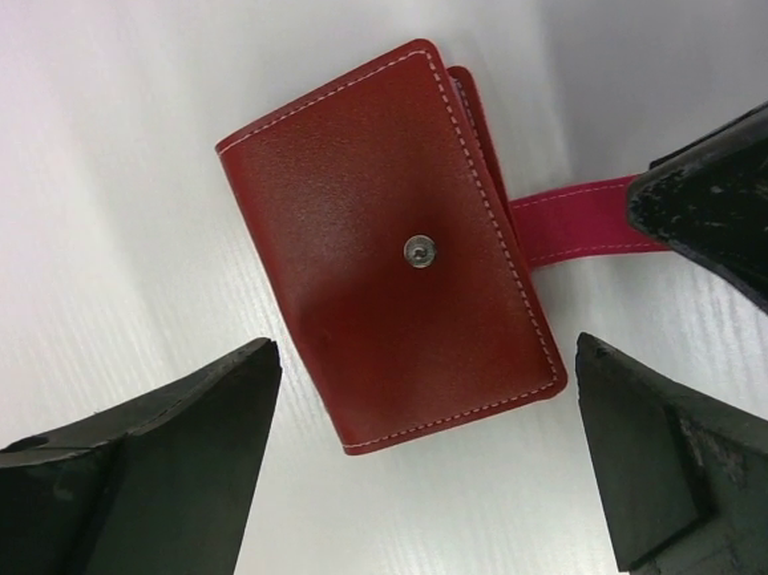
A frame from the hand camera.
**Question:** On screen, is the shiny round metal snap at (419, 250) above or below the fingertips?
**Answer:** Above.

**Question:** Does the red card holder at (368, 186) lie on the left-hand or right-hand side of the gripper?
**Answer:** Left.

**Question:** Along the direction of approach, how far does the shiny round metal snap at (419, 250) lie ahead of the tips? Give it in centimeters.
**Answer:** Approximately 1.8 cm.

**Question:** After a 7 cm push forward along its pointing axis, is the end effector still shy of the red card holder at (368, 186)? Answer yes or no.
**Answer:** No.

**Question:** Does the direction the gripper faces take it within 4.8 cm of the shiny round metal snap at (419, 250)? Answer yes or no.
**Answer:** Yes.

